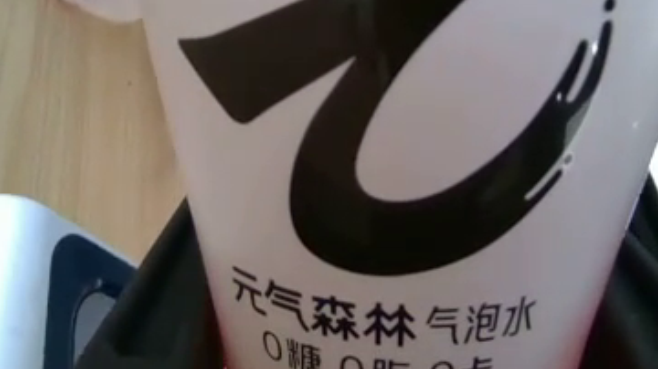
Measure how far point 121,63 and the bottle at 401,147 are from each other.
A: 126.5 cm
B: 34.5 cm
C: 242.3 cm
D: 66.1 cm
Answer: B
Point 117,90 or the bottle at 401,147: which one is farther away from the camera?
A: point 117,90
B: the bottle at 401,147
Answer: A
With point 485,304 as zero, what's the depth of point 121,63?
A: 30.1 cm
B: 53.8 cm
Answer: A
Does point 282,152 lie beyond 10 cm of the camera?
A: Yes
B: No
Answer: B
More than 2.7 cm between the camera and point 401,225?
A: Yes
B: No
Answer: A
